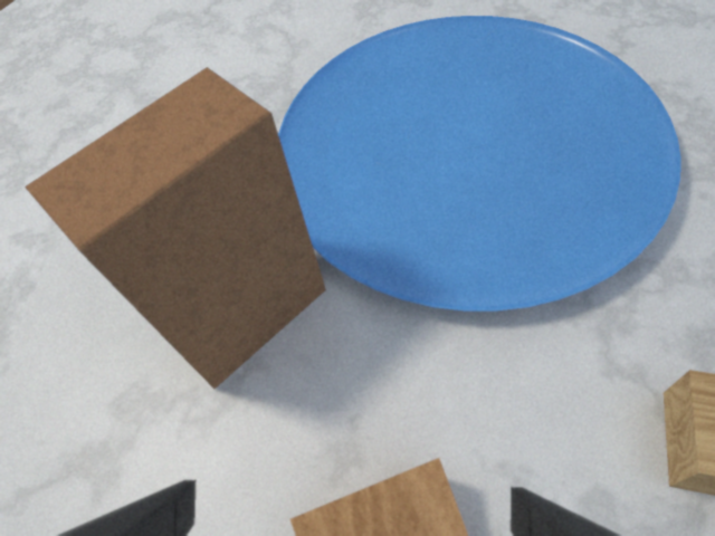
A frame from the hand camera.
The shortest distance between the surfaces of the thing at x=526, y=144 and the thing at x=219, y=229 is 0.7 centimeters.
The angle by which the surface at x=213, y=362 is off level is 90 degrees.
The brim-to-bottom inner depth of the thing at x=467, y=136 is 1.2 centimeters.
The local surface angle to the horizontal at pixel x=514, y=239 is 0 degrees.
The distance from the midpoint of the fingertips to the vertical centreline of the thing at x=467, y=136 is 20.7 centimeters.
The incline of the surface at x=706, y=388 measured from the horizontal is 0 degrees.
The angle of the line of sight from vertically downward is 32 degrees.
